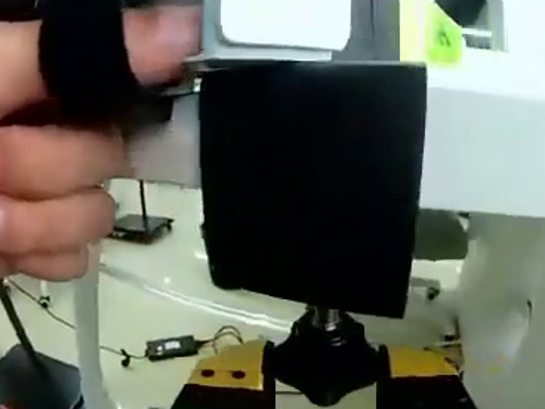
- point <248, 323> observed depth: 1.19 meters.
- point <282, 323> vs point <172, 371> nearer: Point <172, 371>.
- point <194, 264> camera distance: 1.69 meters.
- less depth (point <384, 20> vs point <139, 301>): Point <384, 20>.
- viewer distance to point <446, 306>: 1.12 meters.
